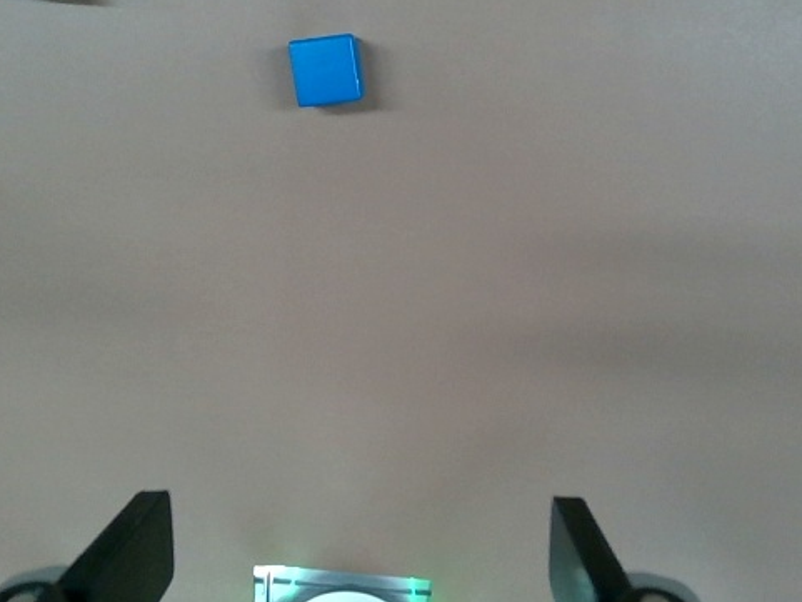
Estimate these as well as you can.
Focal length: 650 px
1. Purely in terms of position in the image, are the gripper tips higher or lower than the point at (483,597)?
Higher
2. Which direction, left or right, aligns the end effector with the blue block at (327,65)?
Left
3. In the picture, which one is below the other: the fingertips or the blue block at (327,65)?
The fingertips
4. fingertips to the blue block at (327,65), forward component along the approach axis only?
351 millimetres
